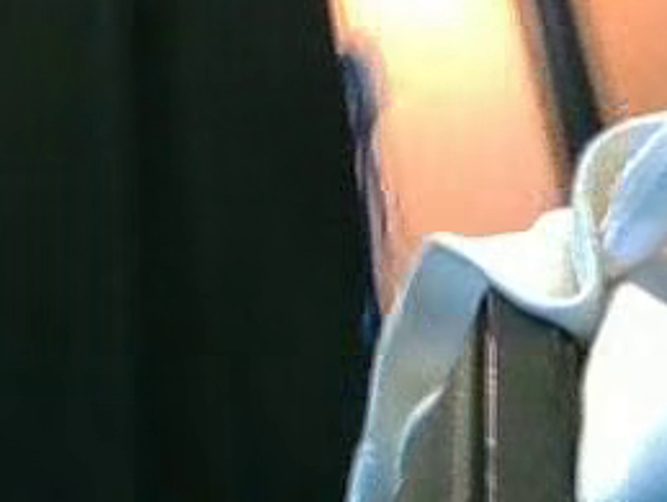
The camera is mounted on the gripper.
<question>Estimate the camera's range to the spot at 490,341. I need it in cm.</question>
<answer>8.0</answer>
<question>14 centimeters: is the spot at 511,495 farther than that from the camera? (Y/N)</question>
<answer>N</answer>
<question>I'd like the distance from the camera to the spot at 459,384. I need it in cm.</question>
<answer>7.9</answer>
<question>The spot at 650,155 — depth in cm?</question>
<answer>8.0</answer>
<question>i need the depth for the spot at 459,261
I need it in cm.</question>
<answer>8.8</answer>
